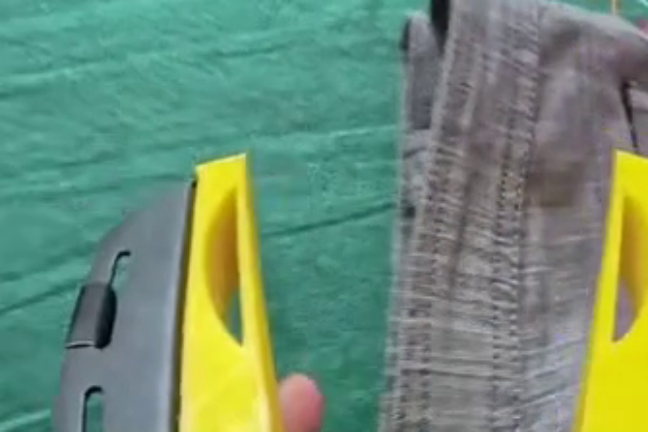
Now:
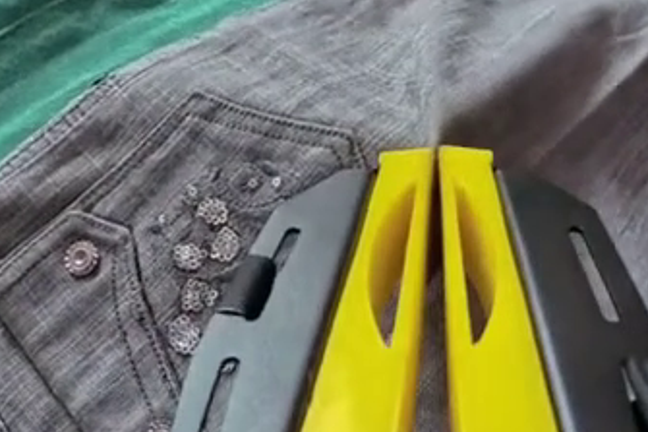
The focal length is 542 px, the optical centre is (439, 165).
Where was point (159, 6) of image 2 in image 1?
out of view
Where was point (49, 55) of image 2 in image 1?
out of view
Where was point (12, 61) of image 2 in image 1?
out of view
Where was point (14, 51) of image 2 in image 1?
out of view
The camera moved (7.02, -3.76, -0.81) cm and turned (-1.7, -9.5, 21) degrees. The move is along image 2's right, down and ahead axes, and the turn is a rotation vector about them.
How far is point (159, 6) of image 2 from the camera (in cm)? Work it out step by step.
In image 1: out of view, so can't triangulate
Depth by eye ~ 39.9 cm
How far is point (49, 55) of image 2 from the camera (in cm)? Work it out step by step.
In image 1: out of view, so can't triangulate
Depth by eye ~ 36.9 cm
